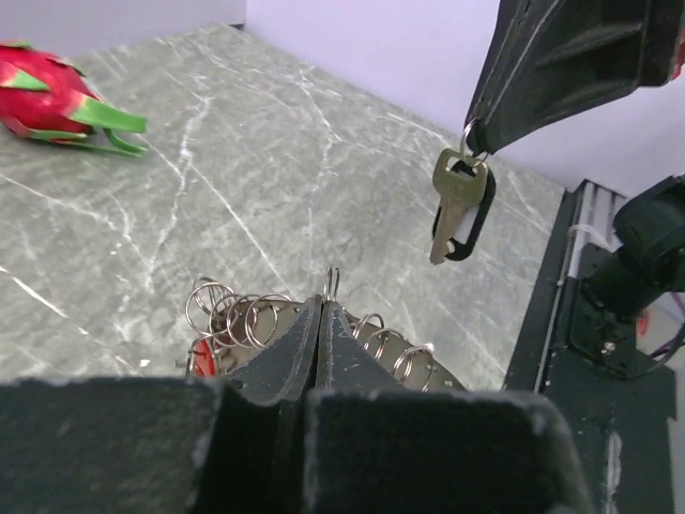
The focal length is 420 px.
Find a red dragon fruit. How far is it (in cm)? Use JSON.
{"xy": [48, 104], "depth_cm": 41.4}
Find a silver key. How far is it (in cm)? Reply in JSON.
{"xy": [460, 192], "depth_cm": 16.5}
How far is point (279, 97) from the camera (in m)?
0.653
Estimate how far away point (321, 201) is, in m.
0.501
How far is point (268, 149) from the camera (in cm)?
55.0
